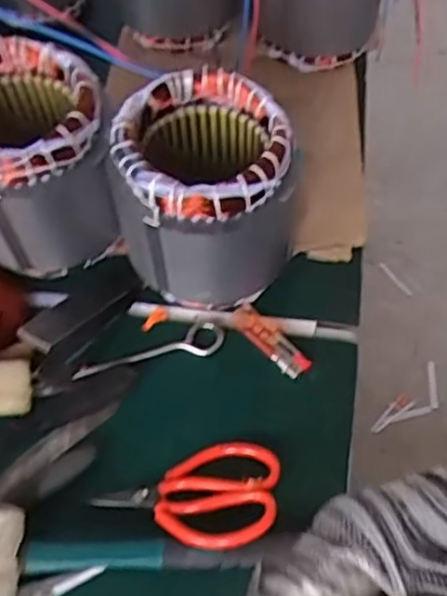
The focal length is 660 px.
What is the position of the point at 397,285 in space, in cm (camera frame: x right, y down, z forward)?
(39.6, -2.7, 147.0)

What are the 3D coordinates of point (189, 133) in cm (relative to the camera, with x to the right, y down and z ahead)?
(-2.8, -14.1, 58.4)

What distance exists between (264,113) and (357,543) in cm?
41.2

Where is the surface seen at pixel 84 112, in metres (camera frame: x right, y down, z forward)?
(-0.109, -0.147, 0.548)

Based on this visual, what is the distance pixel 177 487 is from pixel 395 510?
33.8 centimetres

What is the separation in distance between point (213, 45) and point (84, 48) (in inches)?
11.40

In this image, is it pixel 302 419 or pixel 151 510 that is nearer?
pixel 151 510

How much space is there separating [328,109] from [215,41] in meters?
0.161

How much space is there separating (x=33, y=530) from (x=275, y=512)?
18.1 cm

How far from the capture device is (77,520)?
1.691ft

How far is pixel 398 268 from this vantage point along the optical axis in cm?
147.4

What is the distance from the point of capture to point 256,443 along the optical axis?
1.802 ft

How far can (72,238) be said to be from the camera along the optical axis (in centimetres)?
64.1

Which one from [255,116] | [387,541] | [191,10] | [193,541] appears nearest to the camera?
[387,541]

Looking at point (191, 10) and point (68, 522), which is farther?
point (191, 10)

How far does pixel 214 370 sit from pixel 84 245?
176 millimetres

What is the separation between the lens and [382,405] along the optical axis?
4.323 ft

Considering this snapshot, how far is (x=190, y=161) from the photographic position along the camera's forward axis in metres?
0.608

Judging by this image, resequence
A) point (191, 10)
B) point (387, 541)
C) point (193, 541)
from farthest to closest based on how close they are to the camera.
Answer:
1. point (191, 10)
2. point (193, 541)
3. point (387, 541)

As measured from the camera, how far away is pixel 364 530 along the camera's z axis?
208 millimetres

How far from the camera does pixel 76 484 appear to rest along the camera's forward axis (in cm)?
53.9

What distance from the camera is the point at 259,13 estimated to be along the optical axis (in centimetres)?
76.7
